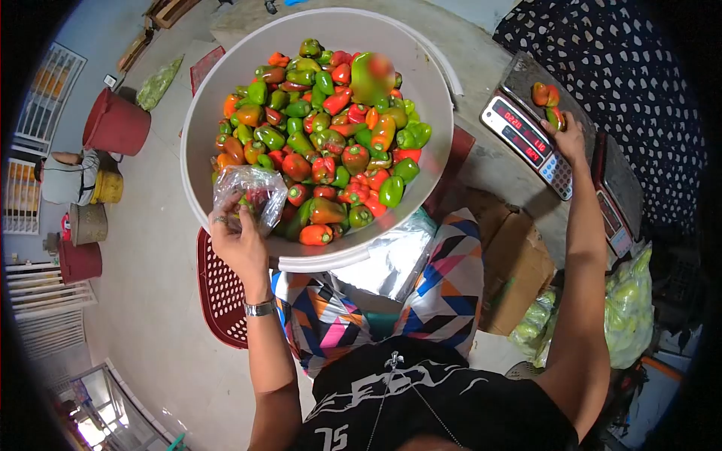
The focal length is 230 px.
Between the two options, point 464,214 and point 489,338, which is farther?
point 489,338

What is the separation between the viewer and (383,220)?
0.460 m

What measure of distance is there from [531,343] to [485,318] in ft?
0.994

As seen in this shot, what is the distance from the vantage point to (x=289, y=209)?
1.539 ft

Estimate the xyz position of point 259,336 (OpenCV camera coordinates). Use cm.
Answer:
(-15.7, 17.7, 30.9)

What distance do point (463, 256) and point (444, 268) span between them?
0.160 feet

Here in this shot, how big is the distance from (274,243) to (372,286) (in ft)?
0.818

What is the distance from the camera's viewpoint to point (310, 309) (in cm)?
48.1

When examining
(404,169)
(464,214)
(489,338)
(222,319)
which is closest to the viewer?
(404,169)

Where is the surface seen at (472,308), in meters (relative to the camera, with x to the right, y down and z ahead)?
(0.241, 0.181, 0.432)

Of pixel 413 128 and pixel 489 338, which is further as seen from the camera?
pixel 489 338

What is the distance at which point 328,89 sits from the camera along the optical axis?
465mm

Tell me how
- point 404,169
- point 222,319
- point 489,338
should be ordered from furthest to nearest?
1. point 489,338
2. point 222,319
3. point 404,169

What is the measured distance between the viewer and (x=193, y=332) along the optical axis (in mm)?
974

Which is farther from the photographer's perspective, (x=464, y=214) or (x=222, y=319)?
(x=222, y=319)

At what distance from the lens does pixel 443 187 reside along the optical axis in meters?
0.550

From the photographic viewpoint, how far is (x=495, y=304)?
0.739 meters

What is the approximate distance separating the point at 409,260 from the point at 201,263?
24.84 inches

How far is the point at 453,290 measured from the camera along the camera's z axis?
1.467 ft

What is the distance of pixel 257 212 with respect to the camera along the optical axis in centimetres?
35.6

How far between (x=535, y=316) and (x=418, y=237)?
0.683 metres

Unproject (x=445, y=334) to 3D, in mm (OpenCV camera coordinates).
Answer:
(181, 233, 425)

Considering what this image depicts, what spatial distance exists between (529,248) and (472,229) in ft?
1.488
